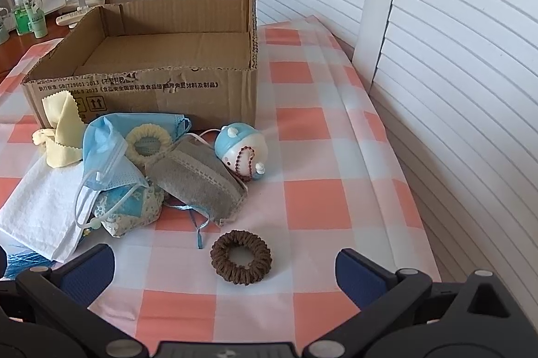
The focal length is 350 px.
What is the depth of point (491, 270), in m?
0.333
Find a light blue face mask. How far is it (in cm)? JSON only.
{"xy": [108, 170], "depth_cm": 25.3}
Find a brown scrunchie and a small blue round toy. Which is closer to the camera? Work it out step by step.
Brown scrunchie: pixel (238, 275), depth ≈ 24.2 cm
Small blue round toy: pixel (241, 147), depth ≈ 29.5 cm
Compare the depths: 24.2 < 29.5
Closer: brown scrunchie
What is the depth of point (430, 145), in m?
0.399
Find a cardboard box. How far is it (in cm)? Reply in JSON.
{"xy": [185, 56], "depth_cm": 45.9}
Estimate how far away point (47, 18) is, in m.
0.794
